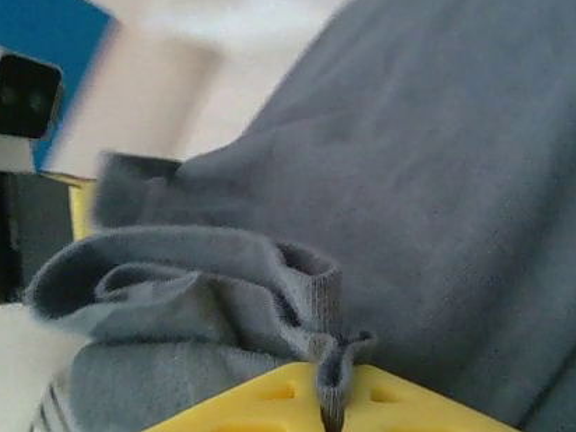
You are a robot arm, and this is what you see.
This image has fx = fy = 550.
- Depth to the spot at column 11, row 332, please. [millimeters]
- About 750 mm.
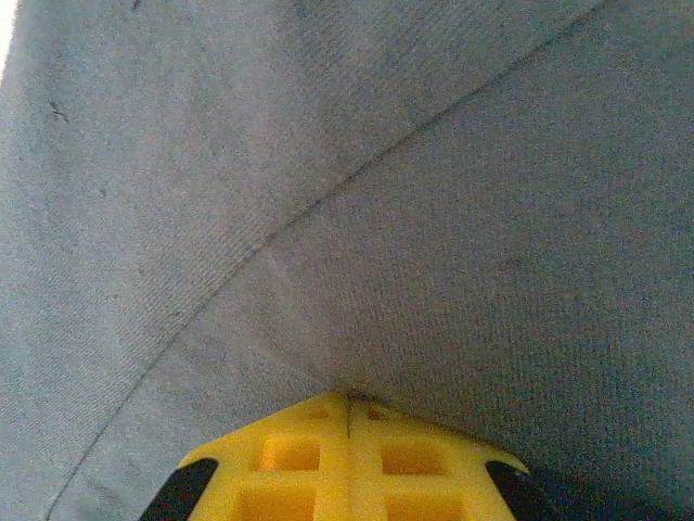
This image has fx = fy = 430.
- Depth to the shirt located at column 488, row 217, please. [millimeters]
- About 70 mm.
